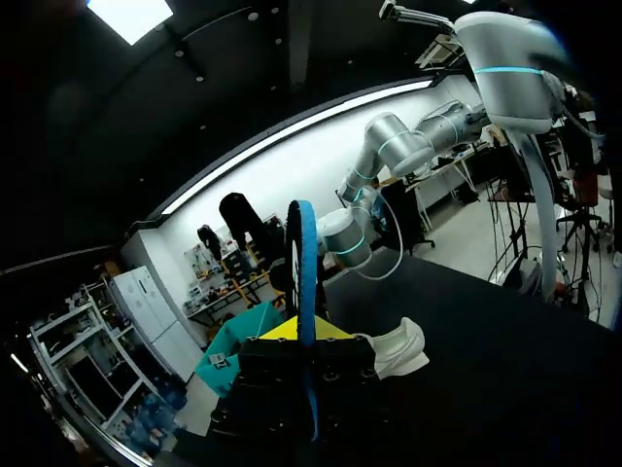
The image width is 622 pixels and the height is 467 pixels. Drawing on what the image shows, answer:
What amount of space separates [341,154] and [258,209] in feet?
5.52

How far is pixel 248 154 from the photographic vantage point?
9.673 feet

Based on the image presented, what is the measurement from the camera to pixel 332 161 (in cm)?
325.0

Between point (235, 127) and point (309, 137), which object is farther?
point (309, 137)

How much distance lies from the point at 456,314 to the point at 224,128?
3508 millimetres

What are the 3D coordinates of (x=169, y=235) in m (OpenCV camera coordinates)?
(-2.683, -0.048, 3.291)

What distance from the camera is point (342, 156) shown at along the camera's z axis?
324.3cm

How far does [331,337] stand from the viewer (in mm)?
95

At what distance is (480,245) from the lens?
5.334 ft

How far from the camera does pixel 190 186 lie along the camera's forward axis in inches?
110.46

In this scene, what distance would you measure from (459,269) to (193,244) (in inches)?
156.33

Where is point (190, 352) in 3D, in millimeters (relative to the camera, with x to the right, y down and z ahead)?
(-1943, 1859, 2553)

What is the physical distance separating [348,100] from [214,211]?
2951 mm

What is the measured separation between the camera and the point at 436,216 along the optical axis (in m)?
3.15

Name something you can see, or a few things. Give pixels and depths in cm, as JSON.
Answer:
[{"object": "insole", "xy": [303, 282], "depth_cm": 8.9}]

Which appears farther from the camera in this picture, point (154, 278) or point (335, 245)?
point (154, 278)

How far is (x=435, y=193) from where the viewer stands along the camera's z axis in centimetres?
340.2

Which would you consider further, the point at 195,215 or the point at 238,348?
the point at 195,215
